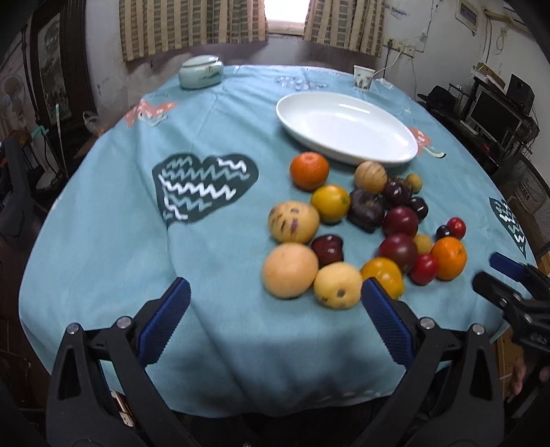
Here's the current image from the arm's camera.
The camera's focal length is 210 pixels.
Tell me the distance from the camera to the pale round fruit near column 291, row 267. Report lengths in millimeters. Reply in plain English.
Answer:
It's about 151 millimeters away.
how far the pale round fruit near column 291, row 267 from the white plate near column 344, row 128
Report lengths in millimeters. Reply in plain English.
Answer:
Estimated: 304 millimeters.
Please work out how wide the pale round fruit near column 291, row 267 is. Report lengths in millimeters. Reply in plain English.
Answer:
40 millimeters
